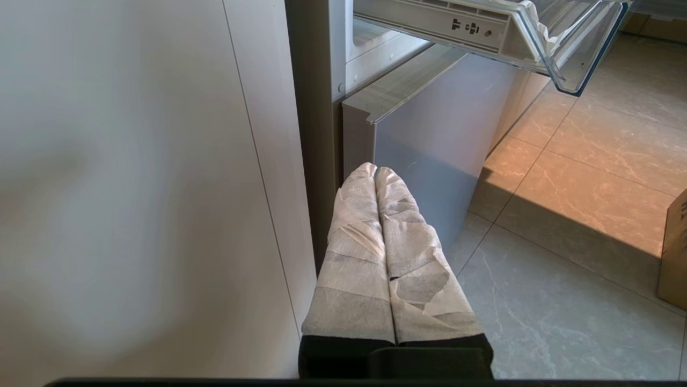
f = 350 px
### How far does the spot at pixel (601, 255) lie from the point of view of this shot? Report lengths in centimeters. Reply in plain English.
The estimated depth of the spot at pixel (601, 255) from the camera is 118.9 centimeters.

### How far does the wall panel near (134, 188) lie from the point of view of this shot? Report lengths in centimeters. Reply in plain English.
The estimated depth of the wall panel near (134, 188) from the camera is 26.4 centimeters.

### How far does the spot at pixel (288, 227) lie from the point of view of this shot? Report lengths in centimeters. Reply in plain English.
The estimated depth of the spot at pixel (288, 227) from the camera is 48.2 centimeters.

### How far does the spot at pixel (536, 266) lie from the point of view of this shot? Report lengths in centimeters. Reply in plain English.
The estimated depth of the spot at pixel (536, 266) from the camera is 116.2 centimeters.

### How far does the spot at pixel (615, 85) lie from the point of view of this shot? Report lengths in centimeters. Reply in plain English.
The estimated depth of the spot at pixel (615, 85) from the camera is 196.1 centimeters.

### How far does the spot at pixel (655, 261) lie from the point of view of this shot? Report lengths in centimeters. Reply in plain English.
The estimated depth of the spot at pixel (655, 261) from the camera is 116.8 centimeters.

